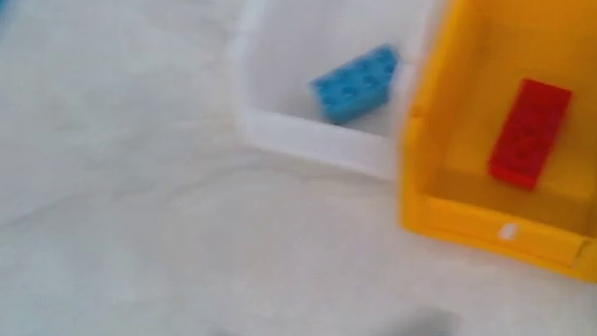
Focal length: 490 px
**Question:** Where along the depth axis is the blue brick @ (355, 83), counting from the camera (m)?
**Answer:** 0.344 m

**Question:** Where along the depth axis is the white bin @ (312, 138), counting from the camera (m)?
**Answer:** 0.322 m

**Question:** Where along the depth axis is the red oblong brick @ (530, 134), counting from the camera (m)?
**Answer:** 0.308 m

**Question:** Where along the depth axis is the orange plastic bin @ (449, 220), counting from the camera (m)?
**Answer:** 0.288 m

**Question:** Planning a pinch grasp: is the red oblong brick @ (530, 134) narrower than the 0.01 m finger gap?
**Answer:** No

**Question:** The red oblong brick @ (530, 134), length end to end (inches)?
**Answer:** 2.7 in

